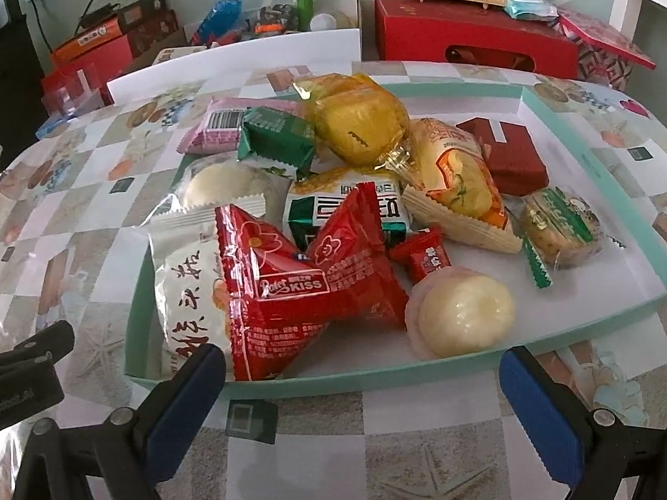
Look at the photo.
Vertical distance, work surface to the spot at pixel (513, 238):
20 mm
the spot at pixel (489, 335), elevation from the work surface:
31 mm
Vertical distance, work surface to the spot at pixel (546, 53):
0 mm
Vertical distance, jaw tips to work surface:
22 mm
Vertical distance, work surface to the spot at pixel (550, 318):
0 mm
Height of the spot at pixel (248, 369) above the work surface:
22 mm
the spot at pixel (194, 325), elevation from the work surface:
26 mm
